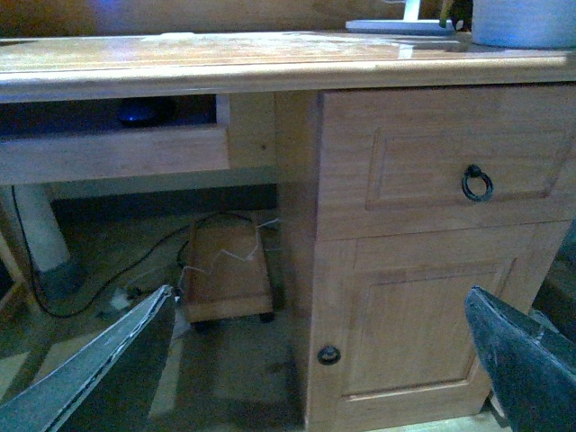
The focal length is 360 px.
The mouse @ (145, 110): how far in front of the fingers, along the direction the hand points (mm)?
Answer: About 307 mm
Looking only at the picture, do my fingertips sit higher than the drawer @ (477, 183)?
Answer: No
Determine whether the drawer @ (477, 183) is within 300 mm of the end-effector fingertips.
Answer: No
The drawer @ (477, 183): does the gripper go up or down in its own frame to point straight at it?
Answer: Down
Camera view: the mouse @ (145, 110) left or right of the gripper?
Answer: Left
